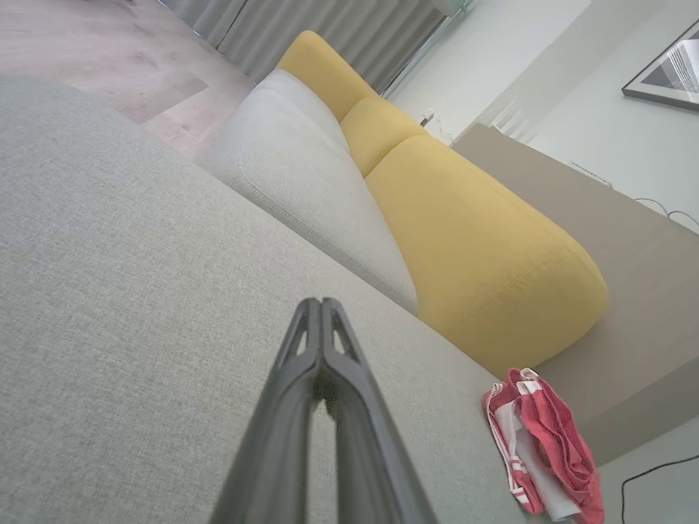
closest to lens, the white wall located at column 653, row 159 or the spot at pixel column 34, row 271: spot at pixel column 34, row 271
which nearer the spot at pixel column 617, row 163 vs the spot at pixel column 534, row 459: spot at pixel column 534, row 459
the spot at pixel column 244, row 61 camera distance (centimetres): 335.5
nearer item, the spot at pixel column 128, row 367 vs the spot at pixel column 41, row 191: spot at pixel column 128, row 367
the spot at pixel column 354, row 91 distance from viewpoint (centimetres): 275.2
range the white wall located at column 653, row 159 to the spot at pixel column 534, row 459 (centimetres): 144.2
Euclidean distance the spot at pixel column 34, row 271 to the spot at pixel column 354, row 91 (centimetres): 288.0
